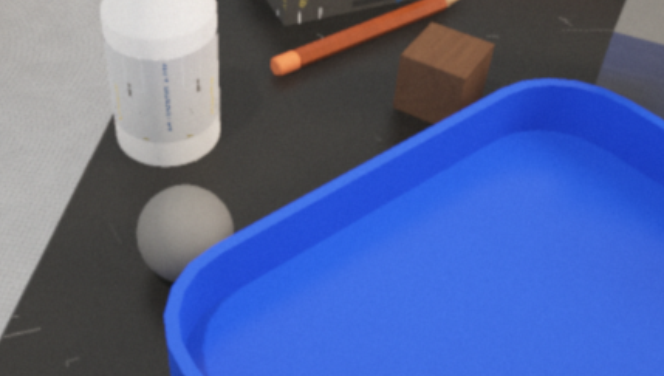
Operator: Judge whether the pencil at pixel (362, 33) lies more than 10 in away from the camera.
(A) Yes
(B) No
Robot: A
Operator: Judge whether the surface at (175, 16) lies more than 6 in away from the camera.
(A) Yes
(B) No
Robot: A
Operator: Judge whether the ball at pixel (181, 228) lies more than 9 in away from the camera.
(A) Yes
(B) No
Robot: A
